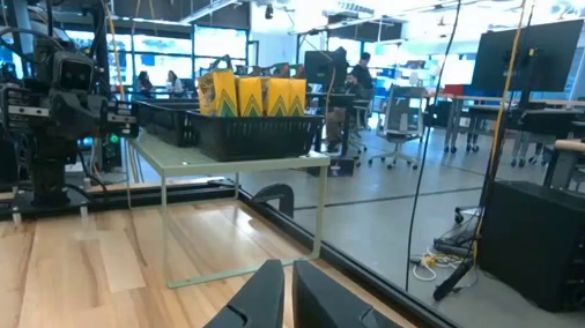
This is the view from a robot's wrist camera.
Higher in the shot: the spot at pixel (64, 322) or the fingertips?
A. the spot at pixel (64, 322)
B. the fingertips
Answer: B
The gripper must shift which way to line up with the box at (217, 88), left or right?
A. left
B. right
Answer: A
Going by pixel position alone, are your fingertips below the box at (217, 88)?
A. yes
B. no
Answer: A
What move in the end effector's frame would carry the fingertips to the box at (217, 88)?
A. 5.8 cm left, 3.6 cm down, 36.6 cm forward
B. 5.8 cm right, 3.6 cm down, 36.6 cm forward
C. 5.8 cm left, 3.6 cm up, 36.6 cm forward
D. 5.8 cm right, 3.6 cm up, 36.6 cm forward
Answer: C
